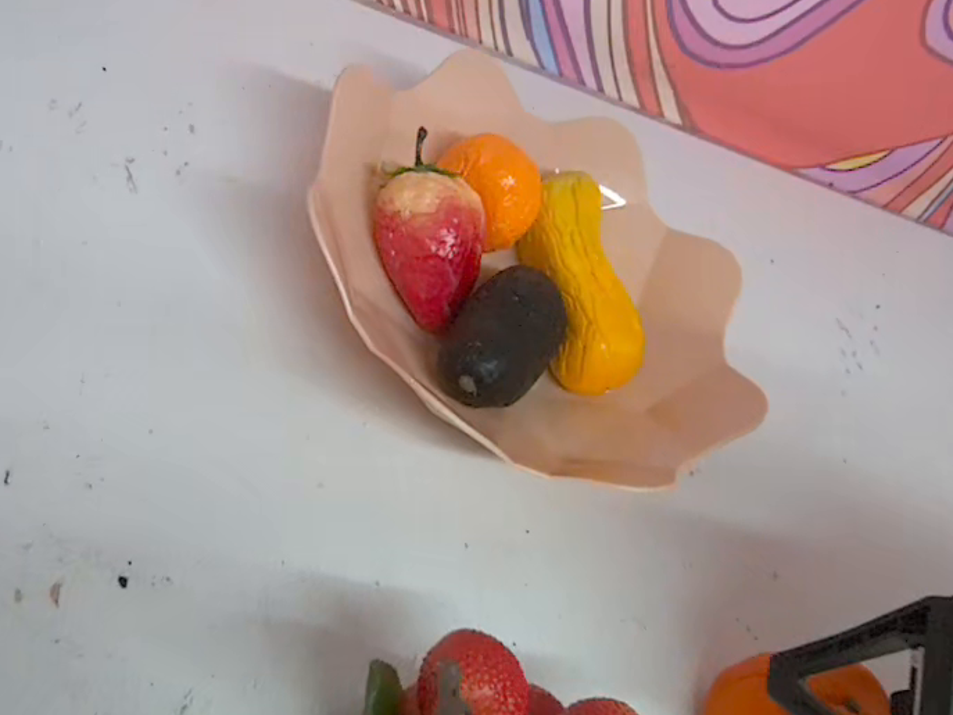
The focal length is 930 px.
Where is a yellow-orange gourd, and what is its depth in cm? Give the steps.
Position in the image: (606, 336)
Endpoints: (550, 176), (607, 392)
Size in the image = sqrt((607 - 550)^2 + (392 - 176)^2) = 223 px
Physical size: about 11.1 cm
Depth = focal length * physical size / size in the image = 930 * 11.1 / 223 = 46.3 cm
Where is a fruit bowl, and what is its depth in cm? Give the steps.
Position in the image: (624, 440)
Endpoints: (355, 66), (688, 466)
Size in the image = sqrt((688 - 355)^2 + (466 - 66)^2) = 520 px
Physical size: about 24.2 cm
Depth = focal length * physical size / size in the image = 930 * 24.2 / 520 = 43.3 cm
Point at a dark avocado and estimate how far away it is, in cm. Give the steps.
Position in the image: (504, 336)
Endpoints: (460, 309), (545, 367)
Size in the image = sqrt((545 - 460)^2 + (367 - 309)^2) = 103 px
Physical size: about 4.7 cm
Depth = focal length * physical size / size in the image = 930 * 4.7 / 103 = 42.4 cm
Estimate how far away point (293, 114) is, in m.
0.531
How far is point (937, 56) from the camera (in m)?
0.734
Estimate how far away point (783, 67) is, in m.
0.732
